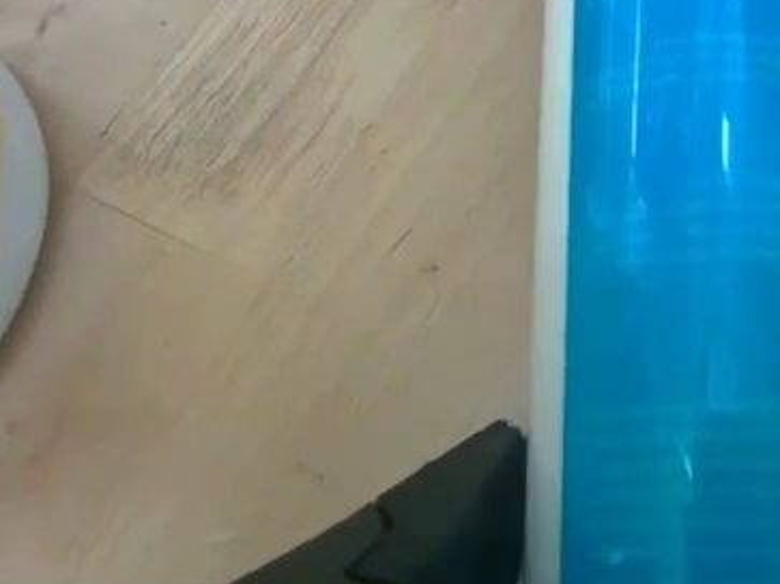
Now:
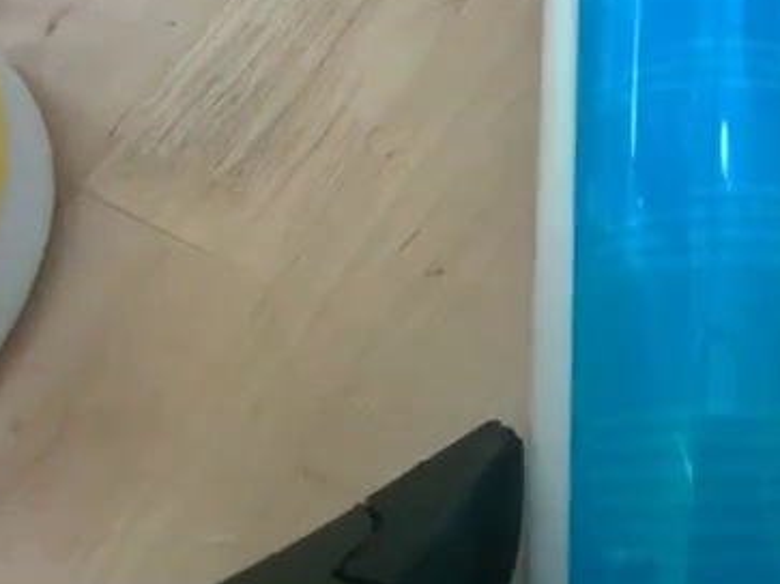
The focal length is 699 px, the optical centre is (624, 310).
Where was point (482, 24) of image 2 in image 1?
[475, 20]
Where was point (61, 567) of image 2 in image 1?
[57, 568]
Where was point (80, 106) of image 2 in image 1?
[73, 106]
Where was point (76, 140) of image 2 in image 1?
[69, 140]
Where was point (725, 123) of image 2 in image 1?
[726, 117]
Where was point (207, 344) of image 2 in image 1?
[202, 343]
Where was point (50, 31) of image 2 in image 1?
[41, 31]
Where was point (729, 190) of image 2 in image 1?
[729, 184]
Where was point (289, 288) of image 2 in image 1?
[283, 286]
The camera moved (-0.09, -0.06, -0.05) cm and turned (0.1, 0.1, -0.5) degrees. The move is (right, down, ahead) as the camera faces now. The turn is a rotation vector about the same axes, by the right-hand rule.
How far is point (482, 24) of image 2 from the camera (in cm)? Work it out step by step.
Match in image 1: (475, 20)
Lens distortion: small
Without the rotation = (475, 20) rotated by (-0.1, -0.1, 0.5) degrees = (476, 20)
Disparity in x = 476 - 482 = -6 px, too small to triangulate
Estimated depth ≈ 14.2 cm
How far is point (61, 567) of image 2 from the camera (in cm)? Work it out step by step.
Match in image 1: (57, 568)
Lens distortion: too large to triangulate
Estimated depth ≈ 11.0 cm
